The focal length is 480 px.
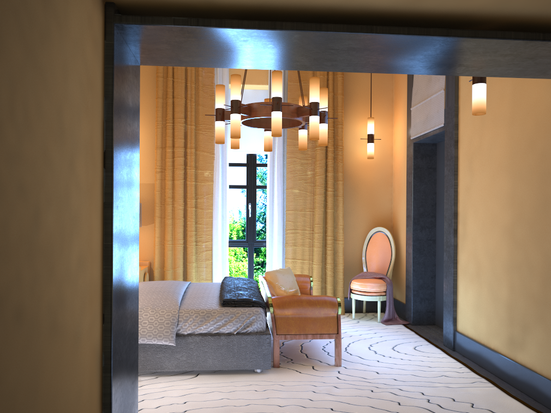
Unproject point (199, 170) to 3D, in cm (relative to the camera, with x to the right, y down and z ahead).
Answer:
(-96, -46, 614)

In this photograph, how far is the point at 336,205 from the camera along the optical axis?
630 cm

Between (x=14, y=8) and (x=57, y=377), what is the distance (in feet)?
3.52

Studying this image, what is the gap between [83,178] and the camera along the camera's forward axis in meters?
1.78

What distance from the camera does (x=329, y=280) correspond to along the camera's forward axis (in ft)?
20.4

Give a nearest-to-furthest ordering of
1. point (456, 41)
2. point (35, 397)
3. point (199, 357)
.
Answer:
point (35, 397) < point (456, 41) < point (199, 357)

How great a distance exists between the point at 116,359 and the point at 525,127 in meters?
3.21

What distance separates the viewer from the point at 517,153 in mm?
3682

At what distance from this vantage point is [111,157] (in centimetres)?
205

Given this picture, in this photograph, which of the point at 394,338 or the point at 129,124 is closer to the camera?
the point at 129,124

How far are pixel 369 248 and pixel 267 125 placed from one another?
96.1 inches

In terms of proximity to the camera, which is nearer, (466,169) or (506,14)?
(506,14)

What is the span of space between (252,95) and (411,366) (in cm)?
408

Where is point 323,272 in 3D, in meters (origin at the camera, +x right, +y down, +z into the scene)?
(0.62, 0.86, 6.29)

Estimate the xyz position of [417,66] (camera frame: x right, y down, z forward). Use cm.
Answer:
(77, -76, 264)

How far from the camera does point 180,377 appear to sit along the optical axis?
3788mm

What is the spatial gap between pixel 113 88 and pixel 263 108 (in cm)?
224

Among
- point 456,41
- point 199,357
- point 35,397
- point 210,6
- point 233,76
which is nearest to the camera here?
point 35,397

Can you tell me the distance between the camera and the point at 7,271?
118 centimetres

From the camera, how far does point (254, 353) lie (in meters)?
3.87

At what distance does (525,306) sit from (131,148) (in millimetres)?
2987

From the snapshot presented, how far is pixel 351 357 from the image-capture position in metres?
4.36
